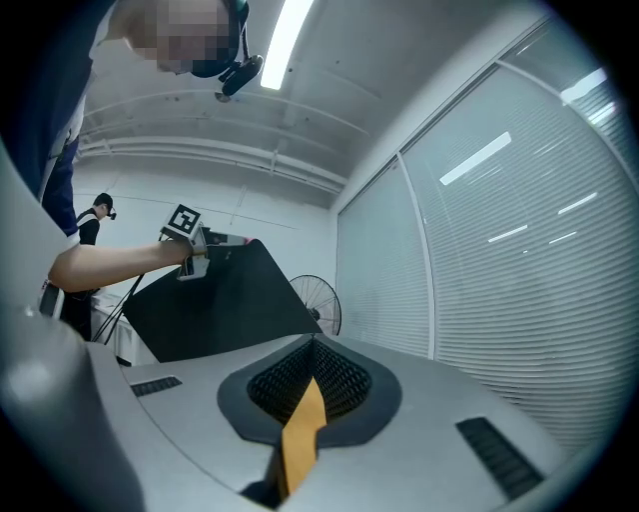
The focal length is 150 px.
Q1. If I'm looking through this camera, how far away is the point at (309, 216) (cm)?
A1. About 207.3 cm

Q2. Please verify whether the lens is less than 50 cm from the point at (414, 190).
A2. No

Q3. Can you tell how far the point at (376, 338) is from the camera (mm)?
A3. About 955 mm

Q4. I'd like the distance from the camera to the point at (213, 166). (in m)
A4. About 1.743 m

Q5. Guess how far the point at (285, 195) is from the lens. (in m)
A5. About 2.048 m

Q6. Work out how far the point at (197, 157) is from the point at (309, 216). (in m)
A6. About 1.665 m

